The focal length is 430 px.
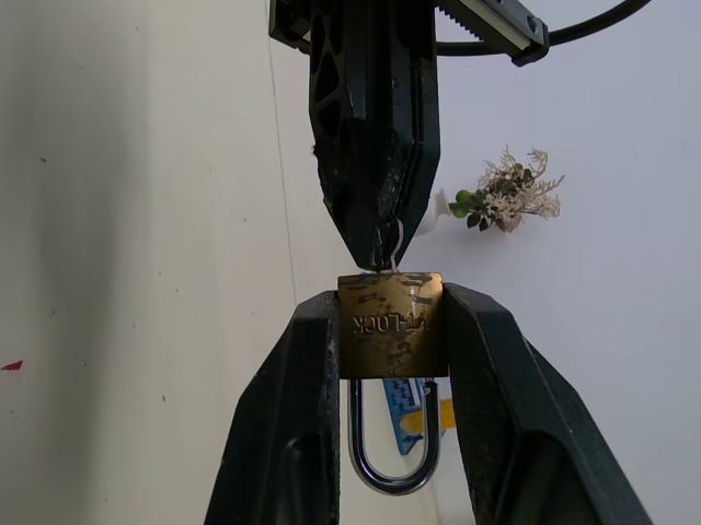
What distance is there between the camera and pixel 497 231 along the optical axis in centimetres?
76.0

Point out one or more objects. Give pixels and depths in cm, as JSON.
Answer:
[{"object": "key", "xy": [392, 255], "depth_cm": 11.0}, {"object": "brass padlock", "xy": [388, 325], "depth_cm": 9.5}]

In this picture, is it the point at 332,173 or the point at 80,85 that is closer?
the point at 332,173

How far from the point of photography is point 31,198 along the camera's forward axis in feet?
0.541

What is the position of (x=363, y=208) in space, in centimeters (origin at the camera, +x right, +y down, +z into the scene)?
(0.4, -1.4, 10.7)

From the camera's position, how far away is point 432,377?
99 mm

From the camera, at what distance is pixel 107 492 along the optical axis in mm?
160

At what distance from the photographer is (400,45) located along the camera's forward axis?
10.6 cm

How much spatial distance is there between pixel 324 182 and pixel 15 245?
12.4 cm

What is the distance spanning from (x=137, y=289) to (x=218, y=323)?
0.064m

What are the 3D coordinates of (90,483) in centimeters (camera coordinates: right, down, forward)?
(-9.5, 8.0, 15.4)

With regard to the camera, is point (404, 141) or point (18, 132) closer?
point (404, 141)

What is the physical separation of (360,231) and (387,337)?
0.029 meters

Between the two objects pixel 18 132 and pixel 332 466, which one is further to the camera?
pixel 18 132

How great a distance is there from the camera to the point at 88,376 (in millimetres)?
166

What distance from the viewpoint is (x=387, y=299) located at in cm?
9.6

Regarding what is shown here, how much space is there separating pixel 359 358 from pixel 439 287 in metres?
0.024

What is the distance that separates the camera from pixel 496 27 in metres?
0.120
